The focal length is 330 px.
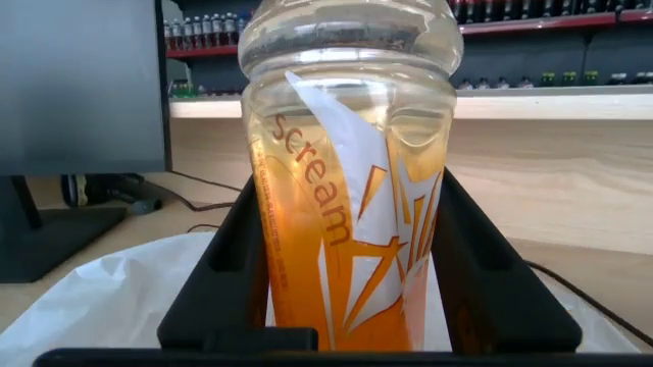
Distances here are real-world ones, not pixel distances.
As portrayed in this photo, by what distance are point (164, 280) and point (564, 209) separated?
0.410 meters

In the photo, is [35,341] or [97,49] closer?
[35,341]

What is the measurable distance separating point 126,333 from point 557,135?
0.406 m

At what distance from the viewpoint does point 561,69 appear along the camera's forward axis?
5.107 feet

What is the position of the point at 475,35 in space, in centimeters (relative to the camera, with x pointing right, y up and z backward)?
(68.3, 67.1, -151.4)

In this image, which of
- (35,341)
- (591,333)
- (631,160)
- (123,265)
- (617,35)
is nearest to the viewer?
(35,341)

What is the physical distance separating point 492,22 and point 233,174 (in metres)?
1.430

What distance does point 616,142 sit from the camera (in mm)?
336

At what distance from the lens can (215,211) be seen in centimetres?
51.2

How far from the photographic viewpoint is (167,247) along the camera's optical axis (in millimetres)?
129

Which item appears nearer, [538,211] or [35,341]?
[35,341]

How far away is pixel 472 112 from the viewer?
0.335m

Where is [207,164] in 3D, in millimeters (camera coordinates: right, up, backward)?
(-183, 28, -519)

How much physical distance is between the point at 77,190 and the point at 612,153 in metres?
0.729

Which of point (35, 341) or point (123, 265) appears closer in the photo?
point (35, 341)

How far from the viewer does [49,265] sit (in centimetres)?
37.5

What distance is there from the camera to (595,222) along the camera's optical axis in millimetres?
364

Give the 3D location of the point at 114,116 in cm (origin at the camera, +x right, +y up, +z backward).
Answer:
(-24.0, 7.5, -37.9)

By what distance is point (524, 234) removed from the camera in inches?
15.43

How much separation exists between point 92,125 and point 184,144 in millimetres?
147

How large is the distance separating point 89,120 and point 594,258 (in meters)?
0.570

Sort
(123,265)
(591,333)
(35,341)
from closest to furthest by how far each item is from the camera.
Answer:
(35,341) → (123,265) → (591,333)

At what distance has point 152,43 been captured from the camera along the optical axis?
368mm
